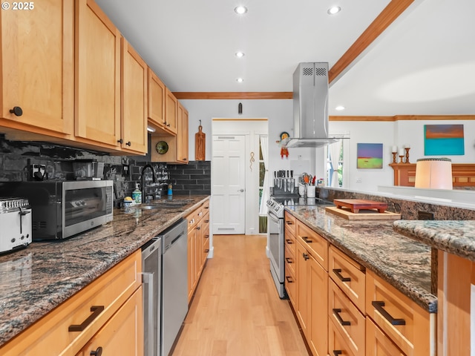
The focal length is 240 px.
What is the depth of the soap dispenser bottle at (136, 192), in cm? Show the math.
Endpoints: (136, 183), (136, 204)
Actual size ≈ 21.9 cm
Size in the image = 204 − 183 = 21 px
Distance = focal length × actual size / size in the image = 240 × 21.9 / 21 = 250.3 cm
